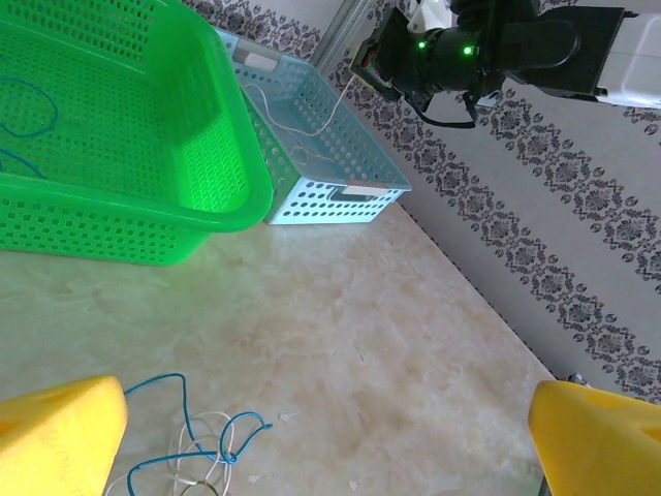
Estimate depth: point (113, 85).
Around 45.7 centimeters.
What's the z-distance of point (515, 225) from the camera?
Estimated at 66.8 centimeters.
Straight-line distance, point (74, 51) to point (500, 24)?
Estimated: 44.8 centimeters.
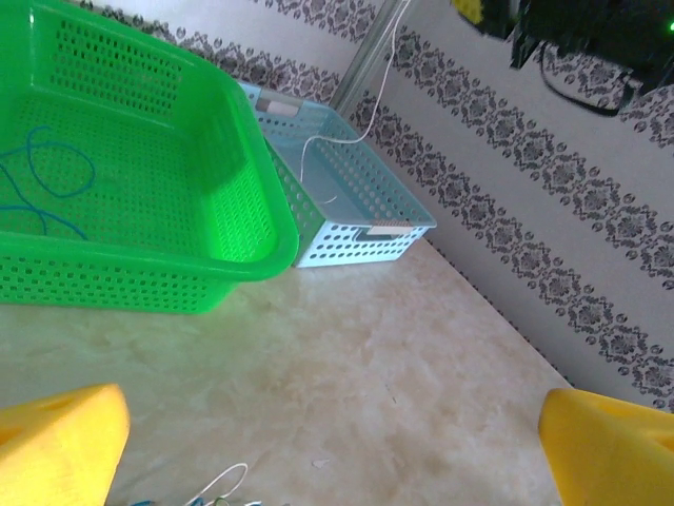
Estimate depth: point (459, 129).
Around 72.4 centimeters.
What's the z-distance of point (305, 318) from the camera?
Estimated at 42.2 centimeters.
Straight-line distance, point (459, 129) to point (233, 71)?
Estimated: 39.3 centimeters.
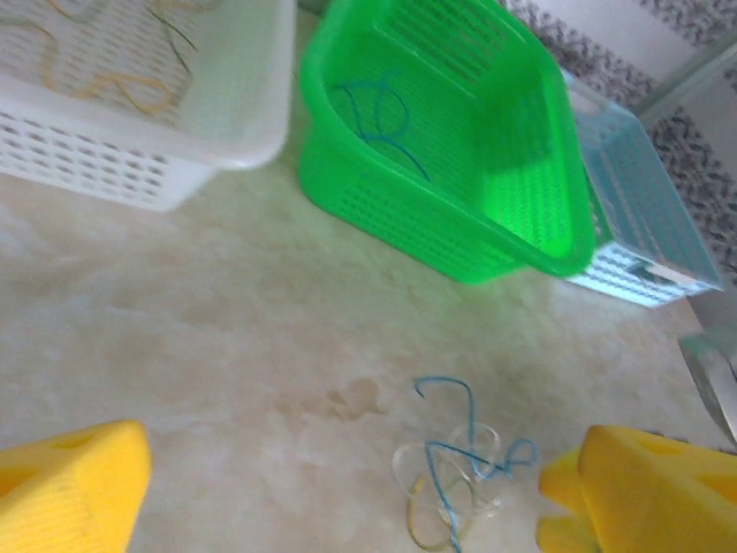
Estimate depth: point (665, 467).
Around 7.1 centimeters.
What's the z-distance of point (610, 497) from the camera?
Estimated at 8.4 centimeters.
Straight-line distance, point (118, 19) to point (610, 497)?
Estimated: 41.6 centimeters.
